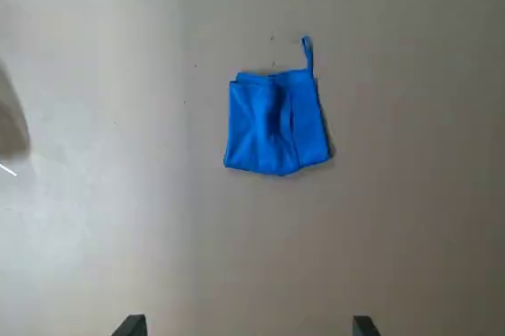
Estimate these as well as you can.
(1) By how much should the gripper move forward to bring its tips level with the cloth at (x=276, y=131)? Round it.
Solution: 39 cm
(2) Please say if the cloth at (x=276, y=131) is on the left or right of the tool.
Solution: right
